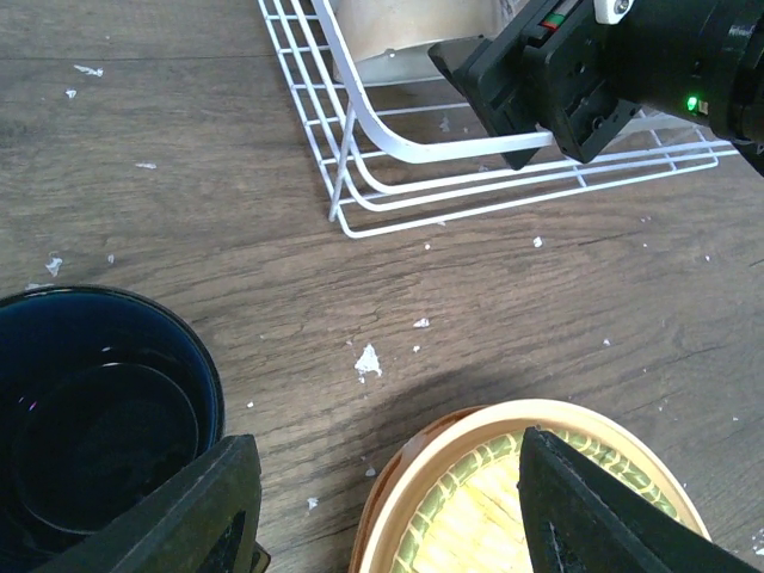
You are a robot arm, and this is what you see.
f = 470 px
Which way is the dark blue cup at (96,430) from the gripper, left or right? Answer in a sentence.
The lateral correction needed for the dark blue cup at (96,430) is to the left.
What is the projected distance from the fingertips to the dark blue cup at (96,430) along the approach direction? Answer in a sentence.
The dark blue cup at (96,430) lies ahead of the gripper tips, along the gripper axis, by 8.7 centimetres.
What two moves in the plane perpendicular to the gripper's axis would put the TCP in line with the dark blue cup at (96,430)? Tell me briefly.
It's 12.9 centimetres left and 7.0 centimetres down.
